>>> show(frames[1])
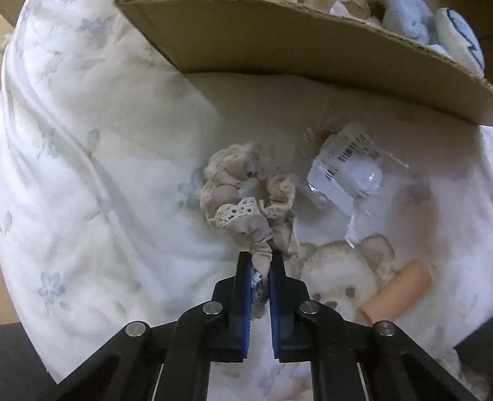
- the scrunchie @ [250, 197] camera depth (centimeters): 11.1
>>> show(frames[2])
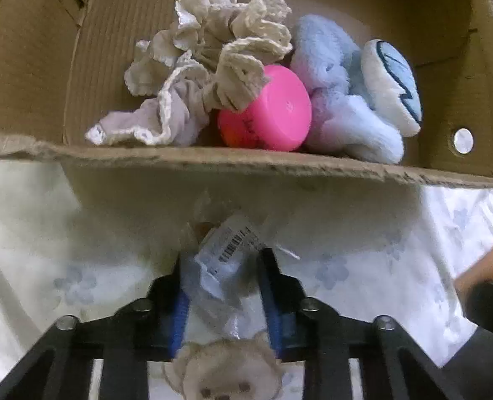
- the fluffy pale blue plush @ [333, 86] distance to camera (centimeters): 12.5
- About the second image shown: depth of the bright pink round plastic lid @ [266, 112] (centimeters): 10.7
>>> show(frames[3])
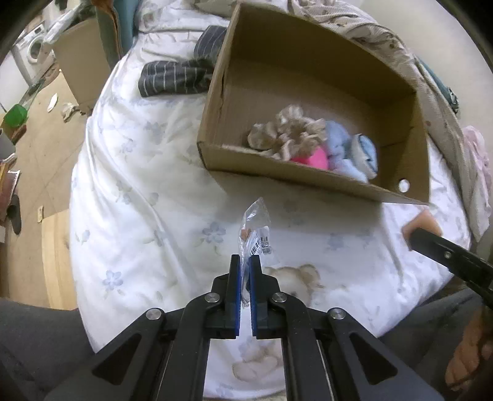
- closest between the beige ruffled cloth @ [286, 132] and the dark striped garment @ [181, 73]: beige ruffled cloth
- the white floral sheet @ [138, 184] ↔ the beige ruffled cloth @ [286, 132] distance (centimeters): 16.5
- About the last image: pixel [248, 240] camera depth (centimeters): 12.1
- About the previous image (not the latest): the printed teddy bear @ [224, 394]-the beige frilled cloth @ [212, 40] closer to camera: beige frilled cloth
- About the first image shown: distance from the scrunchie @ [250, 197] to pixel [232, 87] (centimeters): 6.5
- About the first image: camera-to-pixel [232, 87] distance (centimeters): 12.9
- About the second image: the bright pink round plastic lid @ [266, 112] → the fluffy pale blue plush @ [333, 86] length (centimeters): 4.9
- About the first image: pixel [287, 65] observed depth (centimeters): 10.9
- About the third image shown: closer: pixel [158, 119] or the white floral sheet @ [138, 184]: white floral sheet @ [138, 184]
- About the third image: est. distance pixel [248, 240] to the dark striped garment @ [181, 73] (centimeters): 26.4
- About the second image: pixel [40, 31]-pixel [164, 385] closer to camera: pixel [40, 31]
